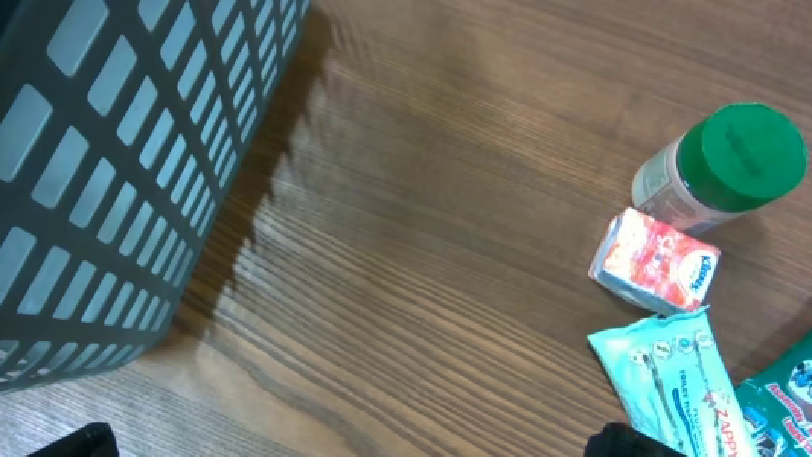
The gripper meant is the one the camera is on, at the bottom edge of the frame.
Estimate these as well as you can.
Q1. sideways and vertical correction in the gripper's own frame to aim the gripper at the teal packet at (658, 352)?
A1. It's 201 mm to the right and 119 mm down in the gripper's frame.

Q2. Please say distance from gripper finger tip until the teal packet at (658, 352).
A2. It measures 309 mm.

